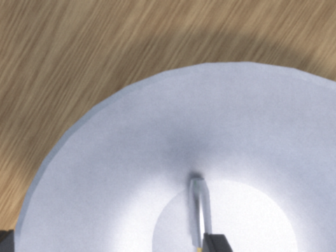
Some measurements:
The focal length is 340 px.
The depth of the plug near (199, 210) is 7 in.
Looking through the camera, pixel (331, 62) is about 7 in away.
The depth of pixel (178, 230) is 8 in.
The real-world distance between pixel (285, 196) and the plug near (199, 210) is approximately 2 in.
The straight-line distance between pixel (304, 169) and pixel (331, 62) is 2 in.
